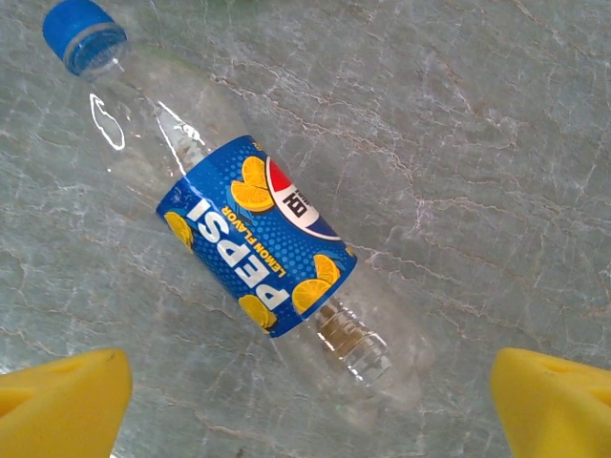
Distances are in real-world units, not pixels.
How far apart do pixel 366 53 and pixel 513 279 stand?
0.562ft

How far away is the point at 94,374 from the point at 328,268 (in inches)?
3.75

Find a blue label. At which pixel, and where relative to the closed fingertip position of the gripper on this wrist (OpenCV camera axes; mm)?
(250,250), offset (-24, -25, 60)

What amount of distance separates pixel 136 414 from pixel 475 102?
273 mm

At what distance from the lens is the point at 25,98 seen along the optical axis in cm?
19.6

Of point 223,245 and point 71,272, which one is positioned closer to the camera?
point 223,245

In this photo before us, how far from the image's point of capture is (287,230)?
15.5 centimetres

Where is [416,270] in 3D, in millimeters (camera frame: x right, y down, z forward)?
(65, 27, 227)

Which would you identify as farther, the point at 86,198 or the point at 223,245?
the point at 86,198

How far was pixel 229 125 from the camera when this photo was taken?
0.633 ft

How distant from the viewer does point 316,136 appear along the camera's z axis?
0.22 m

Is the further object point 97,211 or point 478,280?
point 478,280

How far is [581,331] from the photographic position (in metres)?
0.24

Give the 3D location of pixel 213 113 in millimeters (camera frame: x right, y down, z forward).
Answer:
(-48, -57, 188)

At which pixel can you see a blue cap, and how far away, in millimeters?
(84,36), 153 millimeters

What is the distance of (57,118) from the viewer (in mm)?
198

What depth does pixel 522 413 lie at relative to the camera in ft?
0.27

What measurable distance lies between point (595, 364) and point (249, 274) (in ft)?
0.79

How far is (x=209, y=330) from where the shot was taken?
0.20 m
